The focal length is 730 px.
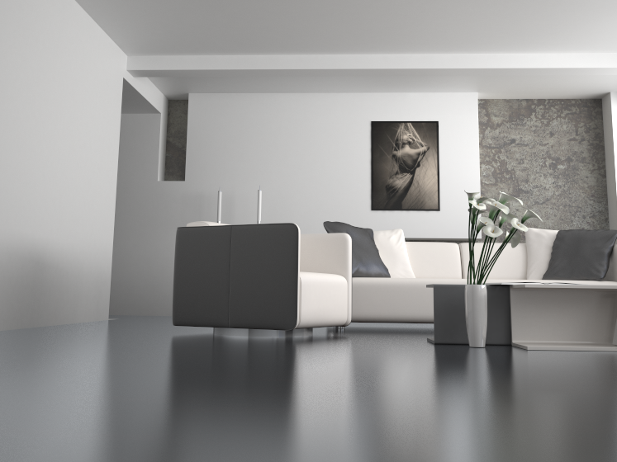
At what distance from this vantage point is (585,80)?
24.6ft

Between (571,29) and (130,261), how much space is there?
508 centimetres

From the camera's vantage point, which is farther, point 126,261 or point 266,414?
point 126,261

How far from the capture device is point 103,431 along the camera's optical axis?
4.41ft

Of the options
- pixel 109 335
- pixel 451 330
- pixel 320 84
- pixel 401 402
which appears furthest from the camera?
pixel 320 84

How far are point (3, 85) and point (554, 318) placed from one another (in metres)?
3.53

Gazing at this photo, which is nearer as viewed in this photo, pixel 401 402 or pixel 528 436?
pixel 528 436

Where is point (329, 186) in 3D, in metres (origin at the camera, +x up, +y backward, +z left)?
(0.50, -8.01, -0.24)

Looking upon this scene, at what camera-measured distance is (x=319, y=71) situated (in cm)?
685

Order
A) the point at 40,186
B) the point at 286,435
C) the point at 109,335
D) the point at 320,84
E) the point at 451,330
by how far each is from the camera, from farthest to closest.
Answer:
the point at 320,84, the point at 40,186, the point at 109,335, the point at 451,330, the point at 286,435

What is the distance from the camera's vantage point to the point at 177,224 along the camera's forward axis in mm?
8073

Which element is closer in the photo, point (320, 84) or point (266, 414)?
point (266, 414)

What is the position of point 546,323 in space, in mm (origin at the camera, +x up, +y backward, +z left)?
(-483, -3874, -1247)

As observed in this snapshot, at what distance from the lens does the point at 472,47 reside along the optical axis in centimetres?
653

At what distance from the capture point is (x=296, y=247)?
421 cm

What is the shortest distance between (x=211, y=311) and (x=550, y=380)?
2.53 metres

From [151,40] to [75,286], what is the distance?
230 cm

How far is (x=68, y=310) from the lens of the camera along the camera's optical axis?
18.6 ft

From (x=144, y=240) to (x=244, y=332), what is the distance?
3.98 m

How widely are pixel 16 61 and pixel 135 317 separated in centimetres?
347

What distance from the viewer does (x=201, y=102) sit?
26.8 ft

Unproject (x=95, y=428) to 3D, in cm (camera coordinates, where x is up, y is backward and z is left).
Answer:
(-36, -137, 39)

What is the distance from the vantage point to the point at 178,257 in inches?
181
